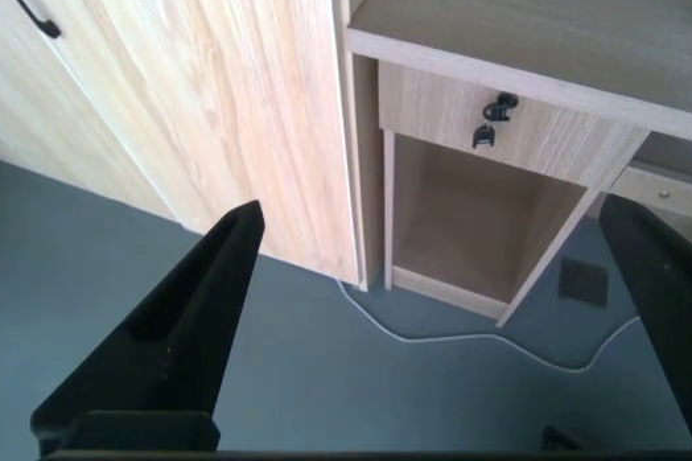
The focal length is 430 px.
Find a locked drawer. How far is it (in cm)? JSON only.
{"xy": [555, 141], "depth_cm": 48.9}
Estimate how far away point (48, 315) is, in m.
1.005
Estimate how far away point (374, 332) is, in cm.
102.5
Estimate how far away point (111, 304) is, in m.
1.022
